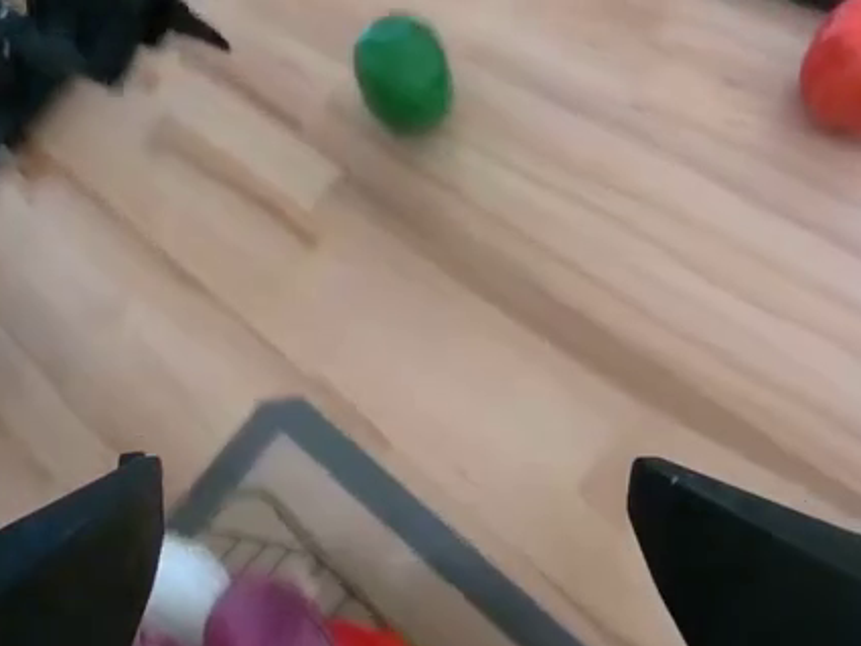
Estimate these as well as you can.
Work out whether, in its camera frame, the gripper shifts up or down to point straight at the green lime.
Up.
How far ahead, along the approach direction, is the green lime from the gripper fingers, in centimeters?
38 centimeters.
